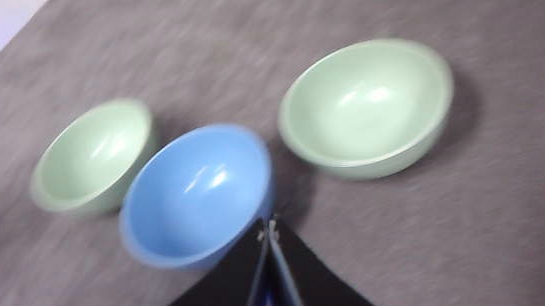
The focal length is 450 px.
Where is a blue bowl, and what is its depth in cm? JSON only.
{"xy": [197, 194], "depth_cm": 43.6}
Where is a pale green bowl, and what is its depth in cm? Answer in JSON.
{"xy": [365, 111], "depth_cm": 42.6}
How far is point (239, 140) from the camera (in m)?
0.405
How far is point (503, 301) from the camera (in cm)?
28.6
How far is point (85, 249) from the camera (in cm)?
46.0
